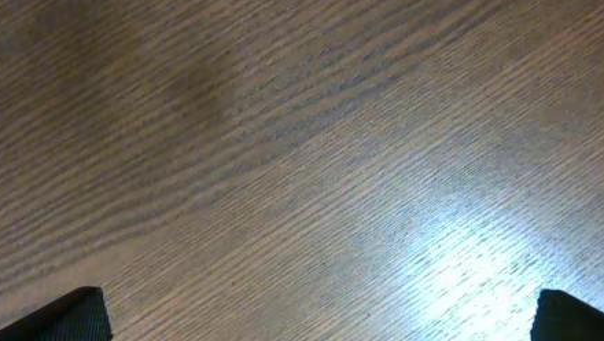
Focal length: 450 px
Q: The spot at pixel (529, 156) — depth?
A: Somewhere near 0.199 metres.
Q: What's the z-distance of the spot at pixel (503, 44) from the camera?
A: 0.190 metres, roughly.
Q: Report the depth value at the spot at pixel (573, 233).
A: I'd estimate 0.209 metres.
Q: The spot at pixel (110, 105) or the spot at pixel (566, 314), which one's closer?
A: The spot at pixel (566, 314), it seems.
